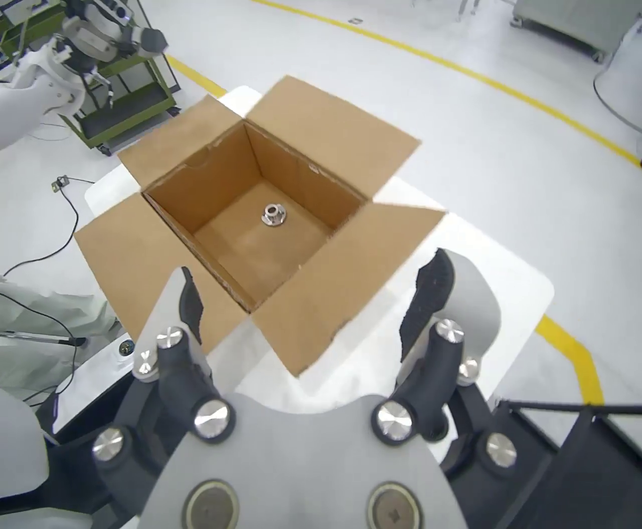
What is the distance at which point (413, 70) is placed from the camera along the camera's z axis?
5.627 feet

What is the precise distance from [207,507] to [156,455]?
0.031 meters

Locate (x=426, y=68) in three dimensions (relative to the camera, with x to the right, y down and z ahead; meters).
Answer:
(0.875, -1.437, 1.710)

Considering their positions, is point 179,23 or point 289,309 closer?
point 289,309

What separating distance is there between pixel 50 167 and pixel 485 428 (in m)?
2.560

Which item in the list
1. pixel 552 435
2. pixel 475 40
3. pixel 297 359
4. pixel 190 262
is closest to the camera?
pixel 297 359

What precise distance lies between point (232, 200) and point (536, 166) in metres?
1.666

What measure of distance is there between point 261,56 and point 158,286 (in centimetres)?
246.8

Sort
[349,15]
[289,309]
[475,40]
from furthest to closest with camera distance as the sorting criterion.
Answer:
[349,15] > [475,40] > [289,309]

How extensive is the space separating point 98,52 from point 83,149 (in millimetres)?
1914

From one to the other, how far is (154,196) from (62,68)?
0.792 feet

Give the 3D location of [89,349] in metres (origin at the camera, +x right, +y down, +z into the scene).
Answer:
(-1.024, 0.426, 1.061)

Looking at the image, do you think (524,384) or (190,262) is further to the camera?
(524,384)

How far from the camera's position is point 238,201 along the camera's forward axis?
1.853ft

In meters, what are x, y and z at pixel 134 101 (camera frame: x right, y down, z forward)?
(-1.180, -1.045, 1.521)

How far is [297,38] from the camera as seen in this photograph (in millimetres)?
2084

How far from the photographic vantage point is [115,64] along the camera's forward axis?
1.243 meters

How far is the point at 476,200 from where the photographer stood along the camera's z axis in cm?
119.9

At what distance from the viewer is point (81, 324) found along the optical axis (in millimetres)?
958

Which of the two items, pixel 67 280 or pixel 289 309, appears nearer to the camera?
pixel 289 309

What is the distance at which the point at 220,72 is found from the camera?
6.375 ft

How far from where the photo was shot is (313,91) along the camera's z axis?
1.395 feet

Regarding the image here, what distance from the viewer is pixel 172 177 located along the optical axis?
0.423 metres
